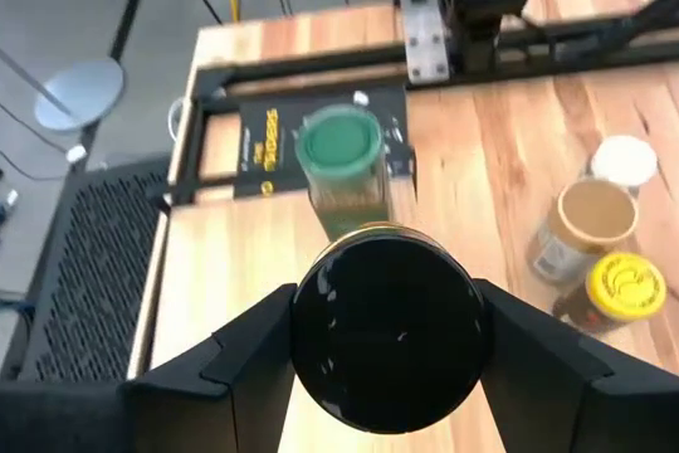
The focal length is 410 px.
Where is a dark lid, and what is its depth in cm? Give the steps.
Location: (387, 330)
Opposite edges: (312, 268), (464, 398)
Apparent size = √((464 − 312)² + (398 − 268)²) = 200 px
True size ≈ 4.3 cm
Depth = focal length × true size / apparent size = 410 × 4.3 / 200 = 8.8 cm
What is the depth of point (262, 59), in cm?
59.8
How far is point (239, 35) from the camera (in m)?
0.630
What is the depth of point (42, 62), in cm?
186.3
